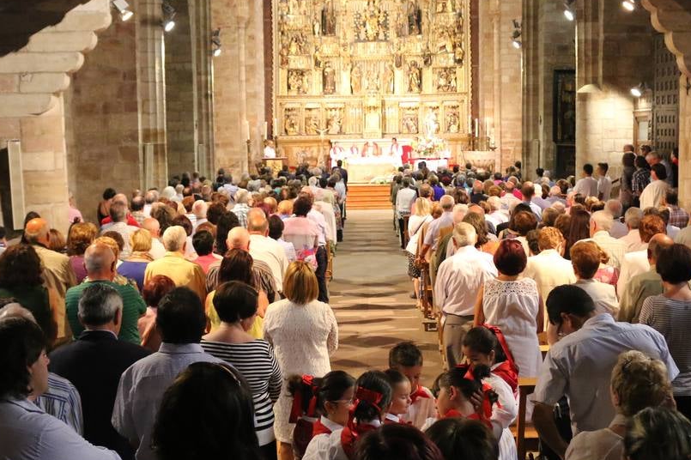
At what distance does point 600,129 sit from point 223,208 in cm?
923

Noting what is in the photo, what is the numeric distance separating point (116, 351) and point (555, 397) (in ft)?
6.10

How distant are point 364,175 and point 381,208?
2.34 metres

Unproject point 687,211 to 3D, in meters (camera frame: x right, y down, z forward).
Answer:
(4.01, -0.22, 12.31)

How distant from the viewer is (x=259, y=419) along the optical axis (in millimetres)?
4565

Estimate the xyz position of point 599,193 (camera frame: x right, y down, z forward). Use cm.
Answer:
(356, -51, 1476)

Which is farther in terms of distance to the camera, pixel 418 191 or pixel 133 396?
pixel 418 191

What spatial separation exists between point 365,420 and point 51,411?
1.10 metres

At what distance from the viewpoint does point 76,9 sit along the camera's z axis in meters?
12.1

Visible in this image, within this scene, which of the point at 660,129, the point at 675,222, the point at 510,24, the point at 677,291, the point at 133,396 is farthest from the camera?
the point at 510,24

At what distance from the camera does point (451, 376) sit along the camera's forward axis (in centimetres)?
419

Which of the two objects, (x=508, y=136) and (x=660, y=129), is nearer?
(x=660, y=129)

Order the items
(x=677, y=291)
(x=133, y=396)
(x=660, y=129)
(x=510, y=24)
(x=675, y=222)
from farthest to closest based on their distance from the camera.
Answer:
(x=510, y=24) > (x=660, y=129) > (x=675, y=222) > (x=677, y=291) > (x=133, y=396)

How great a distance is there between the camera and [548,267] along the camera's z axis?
277 inches

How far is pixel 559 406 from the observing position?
5.15 meters

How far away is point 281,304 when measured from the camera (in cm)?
593

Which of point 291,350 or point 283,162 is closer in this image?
point 291,350

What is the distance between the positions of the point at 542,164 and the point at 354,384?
18234 mm

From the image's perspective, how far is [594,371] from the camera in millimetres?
4420

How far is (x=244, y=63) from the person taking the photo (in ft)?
105

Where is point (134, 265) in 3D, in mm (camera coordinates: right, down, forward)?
(-1447, 246, 7295)

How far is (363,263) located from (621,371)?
14.2 m

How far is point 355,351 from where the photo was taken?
10597 millimetres
